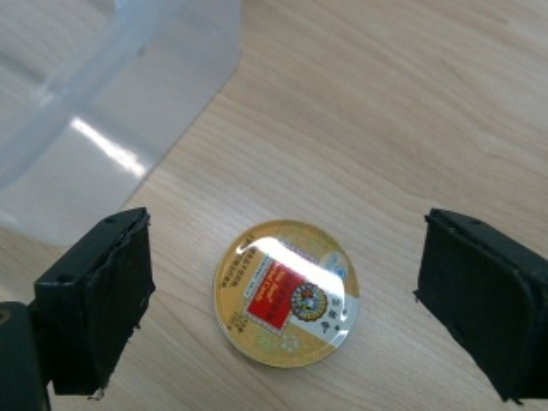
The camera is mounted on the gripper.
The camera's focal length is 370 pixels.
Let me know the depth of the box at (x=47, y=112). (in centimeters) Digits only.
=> 11.6
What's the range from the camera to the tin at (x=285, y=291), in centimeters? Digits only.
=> 17.7
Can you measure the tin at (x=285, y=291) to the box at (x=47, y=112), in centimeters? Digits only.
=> 12.2
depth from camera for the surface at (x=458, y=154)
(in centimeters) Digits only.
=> 23.5
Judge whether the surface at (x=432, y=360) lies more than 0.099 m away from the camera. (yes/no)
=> yes
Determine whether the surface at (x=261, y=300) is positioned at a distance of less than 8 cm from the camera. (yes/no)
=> no
